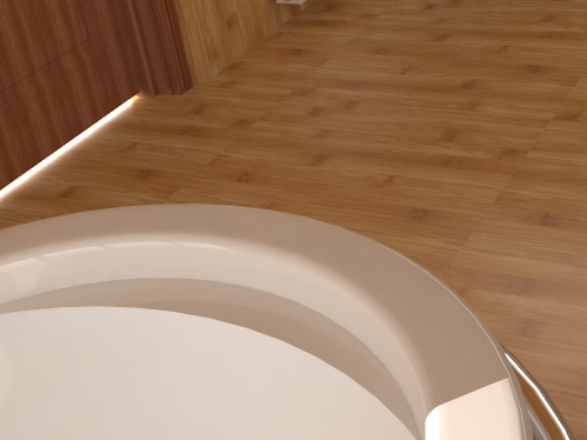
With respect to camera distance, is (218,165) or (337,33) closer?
(218,165)

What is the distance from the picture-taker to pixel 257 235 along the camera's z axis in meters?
1.18

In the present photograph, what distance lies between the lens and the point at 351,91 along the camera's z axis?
3127 millimetres

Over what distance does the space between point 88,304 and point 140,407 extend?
0.17m

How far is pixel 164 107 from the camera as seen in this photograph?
3256 mm

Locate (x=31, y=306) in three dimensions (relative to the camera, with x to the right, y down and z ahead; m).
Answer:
(-0.30, 0.10, 1.24)

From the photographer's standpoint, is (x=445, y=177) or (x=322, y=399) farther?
(x=445, y=177)

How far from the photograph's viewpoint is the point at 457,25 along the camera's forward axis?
11.3 ft

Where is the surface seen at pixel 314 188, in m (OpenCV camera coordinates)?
(0.05, -0.08, 2.66)

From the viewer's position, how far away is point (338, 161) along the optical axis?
276 centimetres

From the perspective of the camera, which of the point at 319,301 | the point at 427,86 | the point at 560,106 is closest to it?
the point at 319,301

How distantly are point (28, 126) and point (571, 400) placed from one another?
5.76 ft

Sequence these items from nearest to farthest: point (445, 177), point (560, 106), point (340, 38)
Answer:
point (445, 177), point (560, 106), point (340, 38)

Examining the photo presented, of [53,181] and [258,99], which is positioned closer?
[53,181]

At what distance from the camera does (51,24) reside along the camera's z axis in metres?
2.98

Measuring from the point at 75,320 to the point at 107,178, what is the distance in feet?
5.47

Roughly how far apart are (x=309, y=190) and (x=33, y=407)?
1.43m

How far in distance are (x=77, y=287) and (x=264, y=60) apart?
2.29m

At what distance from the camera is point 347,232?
1.15 metres

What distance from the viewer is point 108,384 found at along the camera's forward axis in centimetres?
131

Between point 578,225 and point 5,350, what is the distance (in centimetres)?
144

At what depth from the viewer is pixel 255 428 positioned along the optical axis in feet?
4.18

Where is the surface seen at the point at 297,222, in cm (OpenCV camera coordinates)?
(0, 0, 119)
